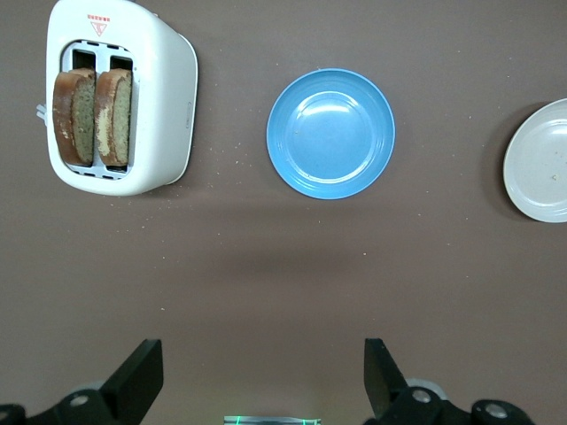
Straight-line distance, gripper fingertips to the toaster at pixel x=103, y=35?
~38.2 cm
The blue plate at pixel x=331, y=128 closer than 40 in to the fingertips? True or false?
true
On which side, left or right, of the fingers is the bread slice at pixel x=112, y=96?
left
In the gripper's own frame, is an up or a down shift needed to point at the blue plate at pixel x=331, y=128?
up
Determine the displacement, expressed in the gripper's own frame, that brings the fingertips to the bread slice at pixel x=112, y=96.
16.8 cm left, 16.8 cm up and 19.9 cm forward
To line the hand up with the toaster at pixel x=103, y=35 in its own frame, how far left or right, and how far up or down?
19.0 cm left and 24.0 cm up
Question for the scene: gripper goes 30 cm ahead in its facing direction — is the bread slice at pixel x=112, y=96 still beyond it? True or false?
false
